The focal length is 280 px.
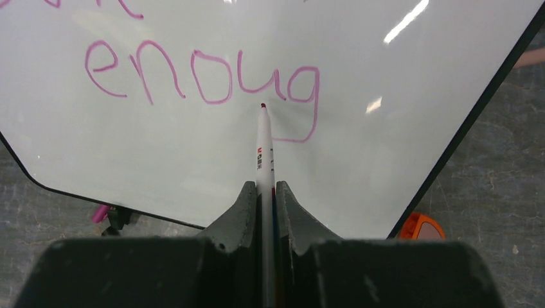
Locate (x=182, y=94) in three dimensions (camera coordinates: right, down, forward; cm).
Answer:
(-6.7, -4.6, 21.0)

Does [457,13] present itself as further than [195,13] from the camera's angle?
No

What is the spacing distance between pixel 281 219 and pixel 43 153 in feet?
1.053

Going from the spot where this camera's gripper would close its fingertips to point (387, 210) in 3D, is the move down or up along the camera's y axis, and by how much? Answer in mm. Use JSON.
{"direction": "down", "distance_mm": 32}

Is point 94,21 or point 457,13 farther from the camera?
point 94,21

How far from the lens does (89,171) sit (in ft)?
0.979

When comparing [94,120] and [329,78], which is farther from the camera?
[94,120]

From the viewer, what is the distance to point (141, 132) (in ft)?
0.804

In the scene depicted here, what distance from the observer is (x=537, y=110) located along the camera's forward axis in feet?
1.106

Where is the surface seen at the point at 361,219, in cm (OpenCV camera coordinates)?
(8.4, 5.9, 25.6)

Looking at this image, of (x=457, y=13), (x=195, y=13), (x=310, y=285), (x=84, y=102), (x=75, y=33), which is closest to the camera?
(x=310, y=285)

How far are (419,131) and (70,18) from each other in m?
0.253

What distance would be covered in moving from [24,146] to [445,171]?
1.581 feet

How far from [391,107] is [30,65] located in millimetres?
281

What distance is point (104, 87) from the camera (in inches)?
8.75

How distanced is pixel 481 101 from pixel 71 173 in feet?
1.258

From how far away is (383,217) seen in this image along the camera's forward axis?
24.8 cm

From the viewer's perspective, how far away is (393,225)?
0.252 metres

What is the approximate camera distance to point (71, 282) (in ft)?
0.102

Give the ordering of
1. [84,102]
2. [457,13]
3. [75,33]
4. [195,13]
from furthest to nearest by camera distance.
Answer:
[84,102] → [75,33] → [195,13] → [457,13]

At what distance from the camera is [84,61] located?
211 millimetres

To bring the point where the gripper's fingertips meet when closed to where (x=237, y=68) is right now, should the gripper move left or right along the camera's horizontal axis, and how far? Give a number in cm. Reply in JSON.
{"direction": "left", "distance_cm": 2.2}

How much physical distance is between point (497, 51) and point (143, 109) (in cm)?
24.2

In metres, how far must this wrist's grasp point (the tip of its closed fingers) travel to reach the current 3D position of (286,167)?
0.087

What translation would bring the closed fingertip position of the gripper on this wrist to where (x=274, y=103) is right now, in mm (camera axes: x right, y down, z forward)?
(3, -54, 49)

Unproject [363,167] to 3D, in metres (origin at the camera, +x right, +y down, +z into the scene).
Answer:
(0.072, 0.010, 0.218)

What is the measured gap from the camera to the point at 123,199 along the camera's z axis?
319 mm
